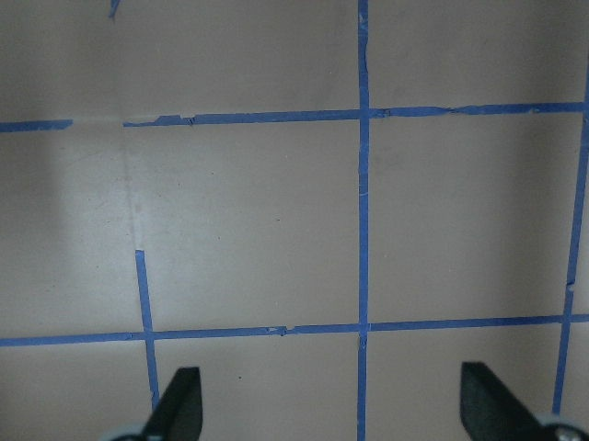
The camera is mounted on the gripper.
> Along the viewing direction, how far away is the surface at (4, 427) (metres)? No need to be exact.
0.51
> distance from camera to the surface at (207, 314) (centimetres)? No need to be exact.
49
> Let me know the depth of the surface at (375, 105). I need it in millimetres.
446
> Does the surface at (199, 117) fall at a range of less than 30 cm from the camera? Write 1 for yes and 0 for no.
0
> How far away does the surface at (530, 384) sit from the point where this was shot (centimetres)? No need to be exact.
52
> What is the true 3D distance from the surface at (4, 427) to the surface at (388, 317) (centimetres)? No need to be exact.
48
